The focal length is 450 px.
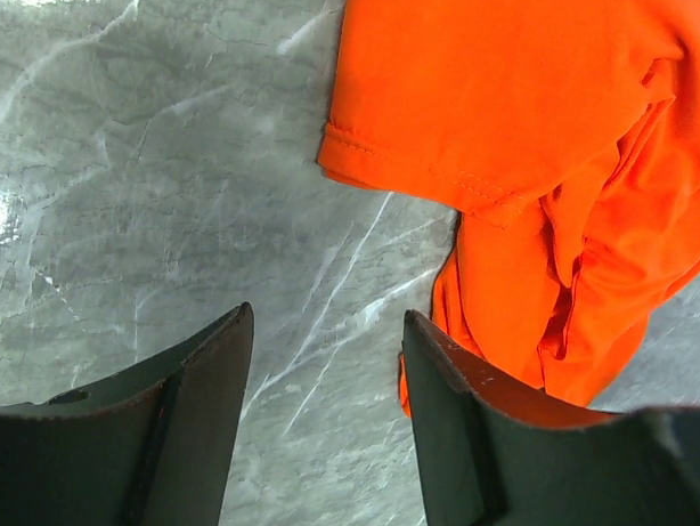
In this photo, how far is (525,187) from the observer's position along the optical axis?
0.682 feet

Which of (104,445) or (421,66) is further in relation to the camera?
(421,66)

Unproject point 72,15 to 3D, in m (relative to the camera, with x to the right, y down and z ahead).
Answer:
(-0.082, -0.073, 0.130)

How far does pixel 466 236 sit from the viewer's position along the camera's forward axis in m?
0.23

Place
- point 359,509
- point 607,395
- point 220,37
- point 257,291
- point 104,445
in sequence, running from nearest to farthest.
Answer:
1. point 104,445
2. point 220,37
3. point 257,291
4. point 359,509
5. point 607,395

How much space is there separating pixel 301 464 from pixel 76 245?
6.72 inches

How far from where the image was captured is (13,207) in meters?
0.14

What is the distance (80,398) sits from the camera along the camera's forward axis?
0.07 meters

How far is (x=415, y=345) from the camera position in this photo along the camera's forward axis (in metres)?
0.13

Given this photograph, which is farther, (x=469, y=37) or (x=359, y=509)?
(x=359, y=509)

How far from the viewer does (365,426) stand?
266 millimetres

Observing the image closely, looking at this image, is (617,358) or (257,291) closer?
(257,291)

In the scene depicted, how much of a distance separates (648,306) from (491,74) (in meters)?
0.21

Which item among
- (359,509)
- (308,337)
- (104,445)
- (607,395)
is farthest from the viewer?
(607,395)

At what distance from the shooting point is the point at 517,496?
2.29 inches

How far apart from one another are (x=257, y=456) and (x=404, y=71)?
0.20 m

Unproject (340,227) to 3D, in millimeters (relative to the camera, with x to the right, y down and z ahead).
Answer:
(-4, -16, 204)

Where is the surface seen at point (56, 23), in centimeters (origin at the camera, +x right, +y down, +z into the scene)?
(-8.6, -7.0, 12.9)

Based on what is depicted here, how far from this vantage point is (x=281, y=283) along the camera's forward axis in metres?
0.20

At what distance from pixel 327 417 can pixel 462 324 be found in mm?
91

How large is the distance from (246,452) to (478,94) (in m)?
0.20

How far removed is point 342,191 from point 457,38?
75mm

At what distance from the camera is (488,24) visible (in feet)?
0.56
